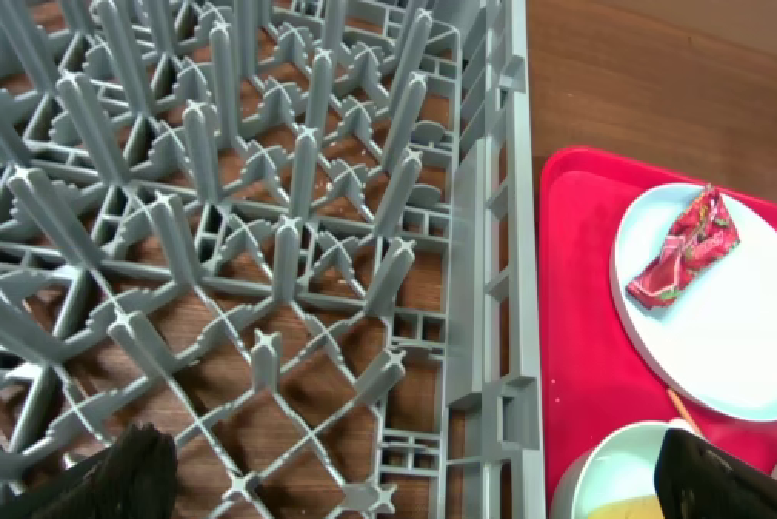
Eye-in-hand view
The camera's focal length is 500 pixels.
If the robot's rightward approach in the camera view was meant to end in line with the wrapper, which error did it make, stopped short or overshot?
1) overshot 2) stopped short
2) stopped short

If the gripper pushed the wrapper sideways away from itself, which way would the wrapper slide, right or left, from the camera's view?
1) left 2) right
2) right

